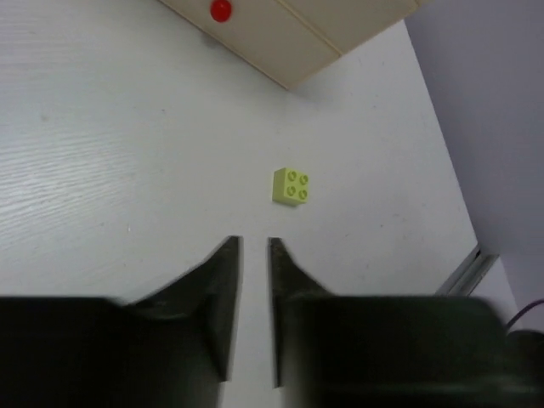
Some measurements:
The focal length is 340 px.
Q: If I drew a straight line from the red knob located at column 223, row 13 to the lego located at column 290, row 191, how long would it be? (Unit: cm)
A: about 17.2 cm
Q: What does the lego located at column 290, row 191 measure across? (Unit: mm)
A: about 37 mm
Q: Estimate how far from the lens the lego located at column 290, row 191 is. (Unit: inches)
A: about 13.1 in
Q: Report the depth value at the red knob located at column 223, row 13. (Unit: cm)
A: about 29.1 cm
